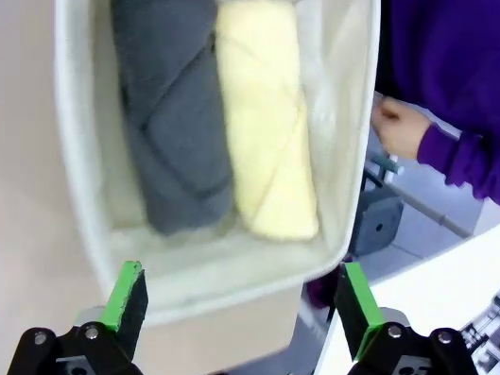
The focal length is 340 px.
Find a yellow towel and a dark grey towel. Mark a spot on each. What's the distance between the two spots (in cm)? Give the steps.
Yellow towel: pixel (256, 44), depth ≈ 25.1 cm
Dark grey towel: pixel (163, 8), depth ≈ 20.7 cm
Gap across the image ≈ 6.5 cm
Depth gap = 25.1 − 20.7 = 4.4 cm
Total distance = √(gap across the image² + depth gap²) = √(6.5² + 4.4²) = 7.8 cm
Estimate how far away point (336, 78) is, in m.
0.294
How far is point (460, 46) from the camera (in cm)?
34.7
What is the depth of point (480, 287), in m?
1.100
